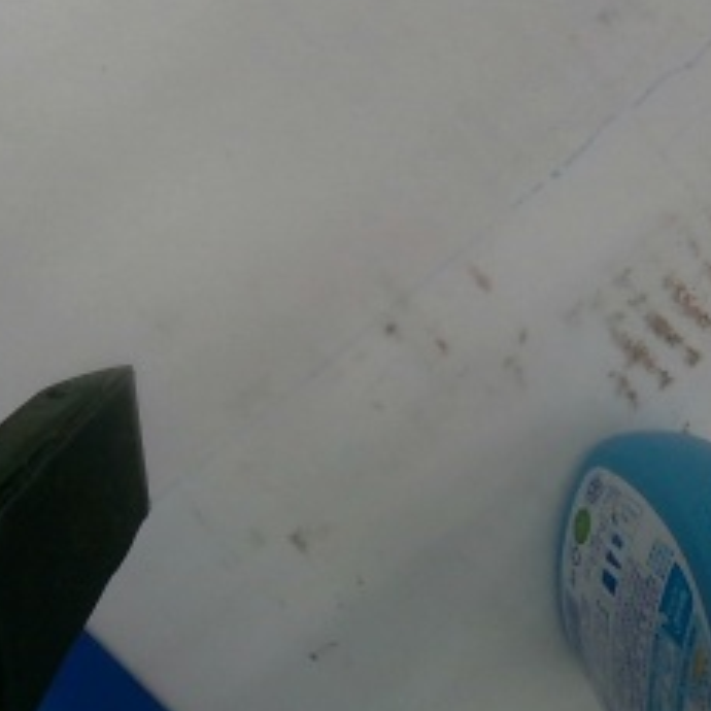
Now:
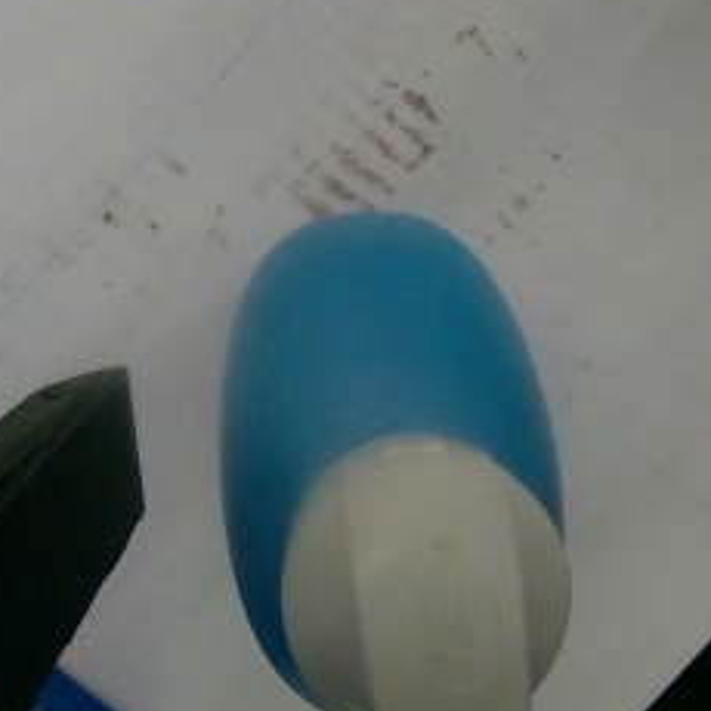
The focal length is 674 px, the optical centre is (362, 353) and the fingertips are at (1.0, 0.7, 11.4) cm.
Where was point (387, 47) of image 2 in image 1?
out of view
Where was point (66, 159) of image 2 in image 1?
[353, 255]
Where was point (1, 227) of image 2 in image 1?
[266, 325]
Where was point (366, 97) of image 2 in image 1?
out of view
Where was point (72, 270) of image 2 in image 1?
[340, 384]
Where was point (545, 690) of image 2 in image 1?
out of view
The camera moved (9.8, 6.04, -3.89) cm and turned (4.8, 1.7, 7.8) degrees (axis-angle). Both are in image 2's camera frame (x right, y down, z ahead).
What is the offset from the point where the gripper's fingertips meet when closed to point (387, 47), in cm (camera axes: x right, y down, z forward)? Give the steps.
In image 1: out of view, so can't triangulate
Depth by eye ≈ 25.5 cm
Right of the camera = (x − centre x) × depth / focal length = (387 − 362) × 25.5 / 674 = 0.9 cm
Down from the camera = (y − centre y) × depth / focal length = (47 − 353) × 25.5 / 674 = -11.6 cm
Offset = (right, down, depth) − fingertips = (0.9, -11.6, 25.5) − (1.0, 0.7, 11.4) = (-0.1, -12.3, 14.1) cm
Between the fingers? no
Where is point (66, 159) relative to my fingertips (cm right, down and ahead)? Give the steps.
In image 1: (353, 255)
Lens distortion: small
Corrected for the turn = (353, 255) rotated by (-4.8, -1.7, -7.8) degrees = (324, 315)
Parallax in x = 324 − 66 = 258 px
Pixels from centre = 324 − 362 = -38 px
Depth = (focal length × move right − pixels from centre × move ahead) / parallax = (674 × 9.8 − (-38) × (-3.89)) / 258 = (6605.2 − 147.82) / 258 = 6457.38 / 258 = 25.0 cm
Right of the camera ≈ -11.1 cm
Down from the camera ≈ -7.3 cm
Offset = (right, down, depth) − fingertips = (-11.1, -7.3, 25.0) − (1.0, 0.7, 11.4) = (-12.1, -8.0, 13.6) cm
Between the fingers? no
